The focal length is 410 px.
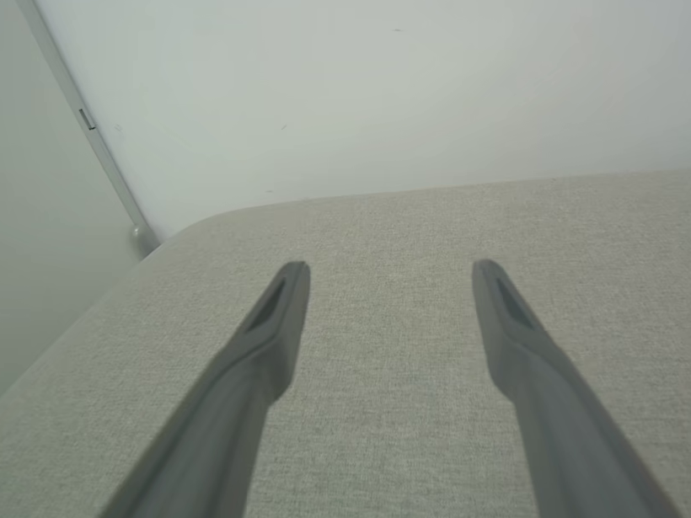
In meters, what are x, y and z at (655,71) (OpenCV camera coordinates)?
(0.436, -0.267, 0.511)

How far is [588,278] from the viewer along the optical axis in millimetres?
276

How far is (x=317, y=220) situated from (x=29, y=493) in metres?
0.31

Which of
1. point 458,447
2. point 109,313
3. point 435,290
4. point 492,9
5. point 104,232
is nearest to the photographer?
point 458,447

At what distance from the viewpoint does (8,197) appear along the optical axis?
66.2 cm

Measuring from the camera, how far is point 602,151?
0.59 m

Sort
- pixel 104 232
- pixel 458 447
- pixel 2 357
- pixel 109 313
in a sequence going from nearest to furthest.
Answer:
pixel 458 447 → pixel 109 313 → pixel 2 357 → pixel 104 232

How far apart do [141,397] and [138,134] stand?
0.64 m

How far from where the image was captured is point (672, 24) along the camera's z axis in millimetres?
474

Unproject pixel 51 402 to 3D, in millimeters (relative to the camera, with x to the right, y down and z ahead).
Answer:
(-212, 104, 327)

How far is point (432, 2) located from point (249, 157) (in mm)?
407

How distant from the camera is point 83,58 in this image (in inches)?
28.80

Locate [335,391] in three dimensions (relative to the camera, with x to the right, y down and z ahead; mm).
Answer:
(-5, 80, 256)

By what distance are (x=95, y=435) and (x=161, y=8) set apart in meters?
0.63

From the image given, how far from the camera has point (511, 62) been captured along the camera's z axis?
1.837ft

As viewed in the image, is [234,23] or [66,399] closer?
[66,399]

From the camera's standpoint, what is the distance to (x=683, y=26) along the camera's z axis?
47.2cm

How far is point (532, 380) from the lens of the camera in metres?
0.07

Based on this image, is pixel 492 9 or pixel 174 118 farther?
pixel 174 118

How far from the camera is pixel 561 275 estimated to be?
287 mm

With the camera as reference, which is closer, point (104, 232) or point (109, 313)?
point (109, 313)

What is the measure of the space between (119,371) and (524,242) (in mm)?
330

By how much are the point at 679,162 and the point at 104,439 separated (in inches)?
30.50
